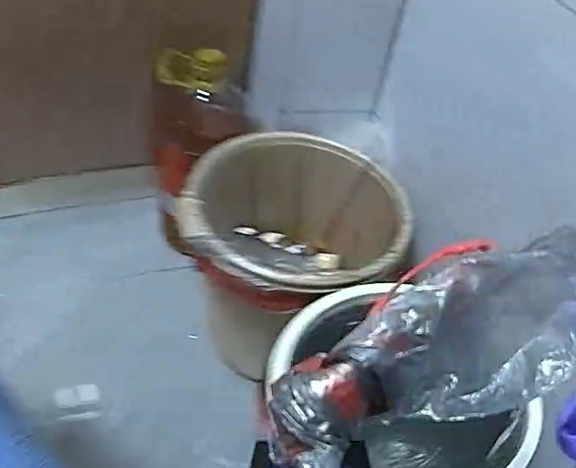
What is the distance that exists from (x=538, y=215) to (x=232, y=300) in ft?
1.171

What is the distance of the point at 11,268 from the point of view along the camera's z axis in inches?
33.57

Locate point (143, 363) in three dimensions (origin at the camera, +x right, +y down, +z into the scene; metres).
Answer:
(-0.218, 0.189, 0.762)

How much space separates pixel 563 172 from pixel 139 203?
2.535ft

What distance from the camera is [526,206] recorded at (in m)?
0.487

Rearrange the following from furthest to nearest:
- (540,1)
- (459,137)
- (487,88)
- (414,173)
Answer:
(414,173)
(459,137)
(487,88)
(540,1)

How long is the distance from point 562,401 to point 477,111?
314 mm

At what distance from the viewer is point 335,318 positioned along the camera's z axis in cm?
51.3

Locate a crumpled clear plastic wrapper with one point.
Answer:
(457,329)

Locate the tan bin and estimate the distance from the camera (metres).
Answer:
(301, 216), 0.813 metres

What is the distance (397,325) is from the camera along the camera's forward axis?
0.111 meters

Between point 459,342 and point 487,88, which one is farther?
point 487,88

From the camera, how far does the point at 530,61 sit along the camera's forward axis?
0.454 m

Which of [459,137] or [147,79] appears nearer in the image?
[459,137]

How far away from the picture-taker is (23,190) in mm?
897

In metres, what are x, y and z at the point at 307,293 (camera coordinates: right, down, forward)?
(0.020, 0.061, 0.548)

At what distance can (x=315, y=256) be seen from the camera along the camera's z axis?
0.793 metres

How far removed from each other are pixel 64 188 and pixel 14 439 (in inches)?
30.72

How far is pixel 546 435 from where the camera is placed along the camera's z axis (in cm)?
47.3
